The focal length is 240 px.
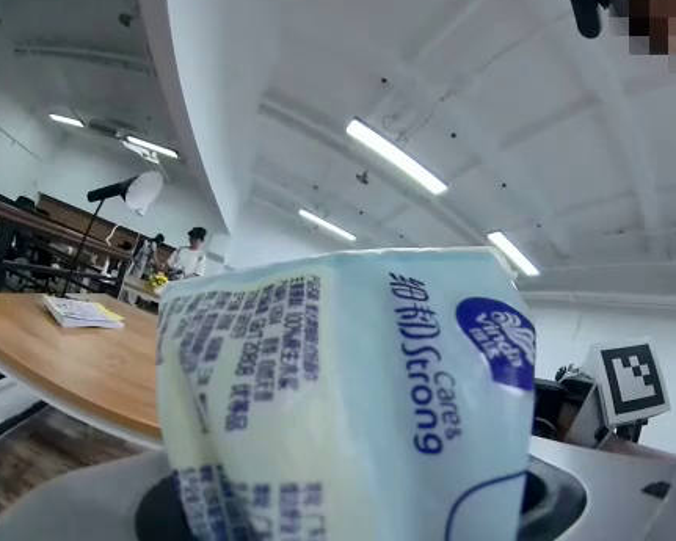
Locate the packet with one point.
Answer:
[355,449]

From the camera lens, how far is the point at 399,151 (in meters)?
2.275

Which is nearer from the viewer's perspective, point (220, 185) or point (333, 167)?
point (220, 185)

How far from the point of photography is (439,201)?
376.3cm

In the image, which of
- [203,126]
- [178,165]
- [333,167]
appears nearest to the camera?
[203,126]

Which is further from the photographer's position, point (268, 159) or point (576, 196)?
point (268, 159)

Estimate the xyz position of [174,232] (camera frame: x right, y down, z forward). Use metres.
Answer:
(-3.764, -0.971, 5.117)

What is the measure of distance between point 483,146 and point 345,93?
1.836 m

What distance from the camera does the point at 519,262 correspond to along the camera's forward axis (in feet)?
9.984

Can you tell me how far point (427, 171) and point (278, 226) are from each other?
13.921 feet

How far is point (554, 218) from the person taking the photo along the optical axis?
2.928 meters

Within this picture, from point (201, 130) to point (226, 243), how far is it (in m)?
3.640

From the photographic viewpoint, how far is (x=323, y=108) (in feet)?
10.148

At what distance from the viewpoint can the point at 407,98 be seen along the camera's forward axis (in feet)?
8.115

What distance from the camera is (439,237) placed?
15.798 feet

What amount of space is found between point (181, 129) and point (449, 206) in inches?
150.68

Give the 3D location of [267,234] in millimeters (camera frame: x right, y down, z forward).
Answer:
(-1707, -893, 5799)

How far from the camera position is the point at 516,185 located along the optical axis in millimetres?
2850
